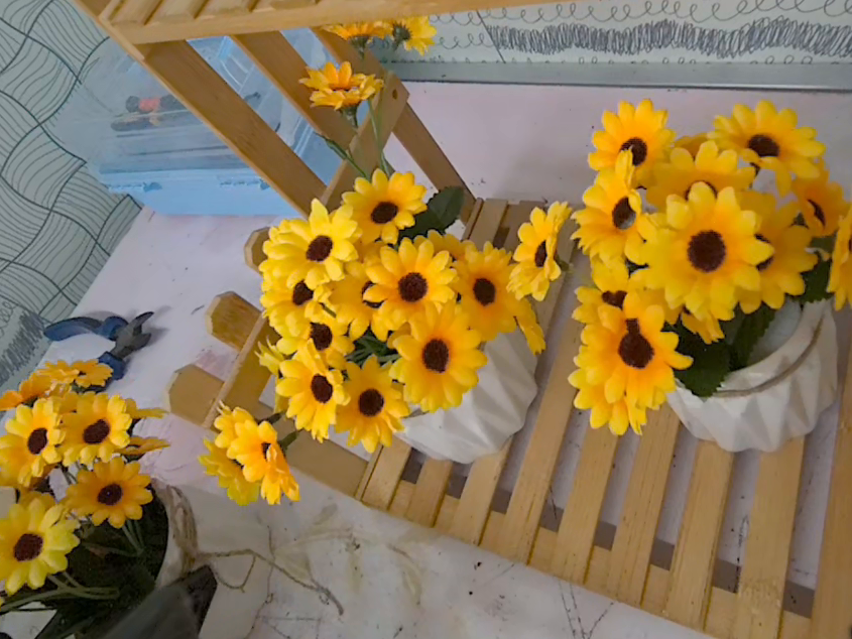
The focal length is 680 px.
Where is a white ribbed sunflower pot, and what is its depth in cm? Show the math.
Position in the image: (461, 432)
Edge pixels: (429, 456), (534, 358)
Apparent size = √((534 - 429)² + (456 - 358)²) = 144 px
True size ≈ 7.7 cm
Depth = focal length · true size / apparent size = 680 · 7.7 / 144 = 36.4 cm
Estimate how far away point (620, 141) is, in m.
0.27
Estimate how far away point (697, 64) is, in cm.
53.2
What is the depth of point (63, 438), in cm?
33.9
